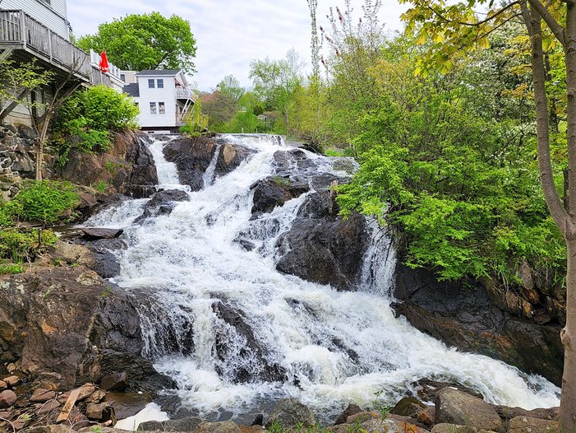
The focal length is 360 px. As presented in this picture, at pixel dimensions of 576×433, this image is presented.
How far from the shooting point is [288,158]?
1753 centimetres

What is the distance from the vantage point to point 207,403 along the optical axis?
604cm

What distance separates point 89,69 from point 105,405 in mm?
13926

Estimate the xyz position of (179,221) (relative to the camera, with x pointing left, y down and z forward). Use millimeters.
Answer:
(3742, 157, 12354)

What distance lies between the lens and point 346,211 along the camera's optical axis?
8.50 m

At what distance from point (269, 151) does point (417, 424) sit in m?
15.1

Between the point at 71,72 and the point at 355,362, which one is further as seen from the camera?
the point at 71,72

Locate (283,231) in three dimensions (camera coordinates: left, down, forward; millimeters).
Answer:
(129, 492, 11495)

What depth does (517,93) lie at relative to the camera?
613 centimetres

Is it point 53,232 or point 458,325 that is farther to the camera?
point 53,232

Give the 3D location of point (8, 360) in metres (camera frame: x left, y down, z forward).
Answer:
(5.01, 2.59, 6.46)

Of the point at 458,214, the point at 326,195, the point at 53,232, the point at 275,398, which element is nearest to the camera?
the point at 275,398

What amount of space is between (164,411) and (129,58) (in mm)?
43633

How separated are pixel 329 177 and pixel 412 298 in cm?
667

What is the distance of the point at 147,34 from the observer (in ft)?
134

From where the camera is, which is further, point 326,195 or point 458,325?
point 326,195

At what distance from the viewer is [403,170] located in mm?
8068

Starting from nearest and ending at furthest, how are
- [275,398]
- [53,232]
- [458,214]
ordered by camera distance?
[275,398]
[458,214]
[53,232]

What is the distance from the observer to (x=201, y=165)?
1718 centimetres

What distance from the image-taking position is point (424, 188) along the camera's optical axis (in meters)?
8.76

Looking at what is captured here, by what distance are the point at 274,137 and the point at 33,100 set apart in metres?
13.4

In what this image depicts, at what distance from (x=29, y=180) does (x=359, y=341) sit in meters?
11.9

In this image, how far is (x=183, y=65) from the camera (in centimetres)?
4361
